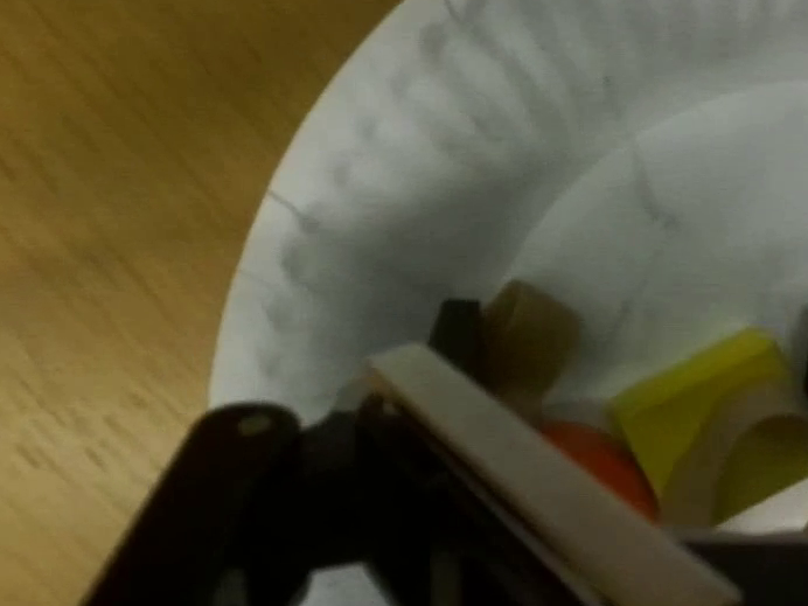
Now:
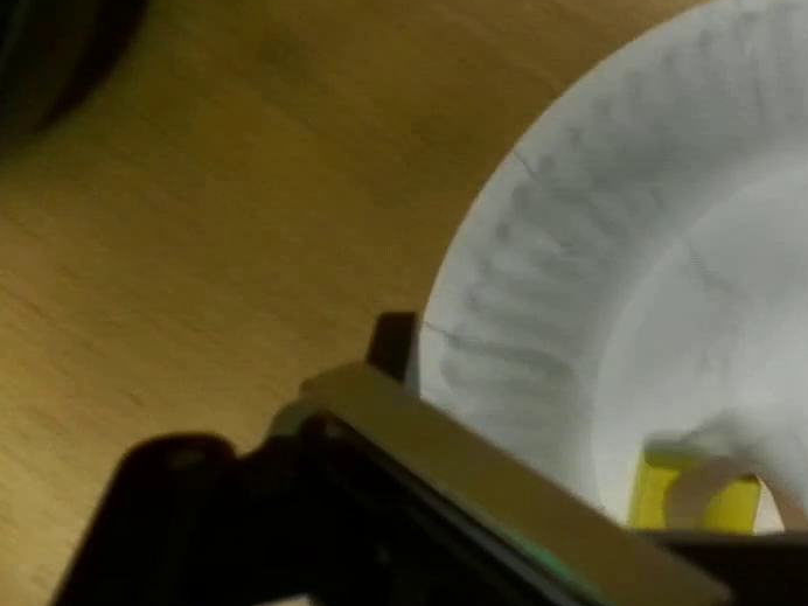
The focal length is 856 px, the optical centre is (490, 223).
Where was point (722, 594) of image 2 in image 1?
on the gripper
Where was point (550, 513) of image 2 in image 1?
on the gripper
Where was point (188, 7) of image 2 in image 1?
out of view
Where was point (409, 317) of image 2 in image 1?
on the gripper
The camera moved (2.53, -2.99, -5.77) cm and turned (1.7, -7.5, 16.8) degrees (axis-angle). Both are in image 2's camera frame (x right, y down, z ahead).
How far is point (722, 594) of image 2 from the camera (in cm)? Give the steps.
In image 1: it moves with the camera, so can't triangulate
Depth ≈ 7.5 cm
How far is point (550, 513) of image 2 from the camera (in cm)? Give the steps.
In image 1: it moves with the camera, so can't triangulate
Depth ≈ 8.8 cm
